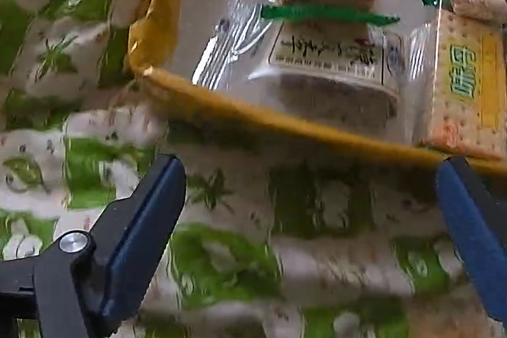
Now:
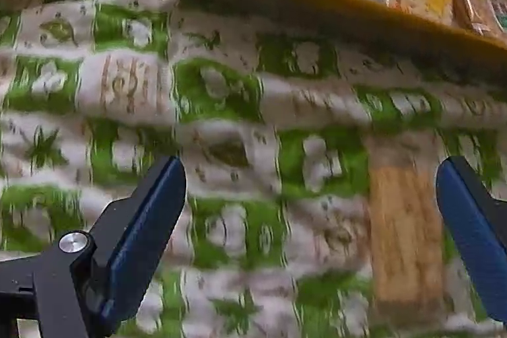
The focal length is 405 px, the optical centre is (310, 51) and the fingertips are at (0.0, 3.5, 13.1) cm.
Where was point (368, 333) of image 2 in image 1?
out of view
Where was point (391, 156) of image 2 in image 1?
[435, 323]
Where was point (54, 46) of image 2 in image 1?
[23, 192]
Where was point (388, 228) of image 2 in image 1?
out of view
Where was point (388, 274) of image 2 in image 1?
out of view
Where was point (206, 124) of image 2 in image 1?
[215, 309]
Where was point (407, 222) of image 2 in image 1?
out of view
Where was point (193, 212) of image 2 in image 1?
out of view
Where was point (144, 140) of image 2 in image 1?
[143, 319]
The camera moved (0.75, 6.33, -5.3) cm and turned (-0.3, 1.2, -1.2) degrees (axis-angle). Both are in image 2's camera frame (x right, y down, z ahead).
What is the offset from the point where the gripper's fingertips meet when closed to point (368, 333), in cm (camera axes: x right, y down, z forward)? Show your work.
In image 1: out of view, so can't triangulate
Estimated depth ≈ 15.0 cm
Right of the camera ≈ 2.6 cm
Down from the camera ≈ 12.7 cm
Offset = (right, down, depth) - fingertips = (2.6, 12.7, 15.0) - (0.0, 3.5, 13.1) = (2.6, 9.2, 1.9) cm
Between the fingers? no
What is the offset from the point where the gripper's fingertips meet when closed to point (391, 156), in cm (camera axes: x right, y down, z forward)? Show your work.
In image 1: (435, 323)
Lens distortion: too large to triangulate
Estimated depth ≈ 19.1 cm
Right of the camera ≈ 4.0 cm
Down from the camera ≈ 5.1 cm
Offset = (right, down, depth) - fingertips = (4.0, 5.1, 19.1) - (0.0, 3.5, 13.1) = (4.0, 1.6, 6.0) cm
Between the fingers? no
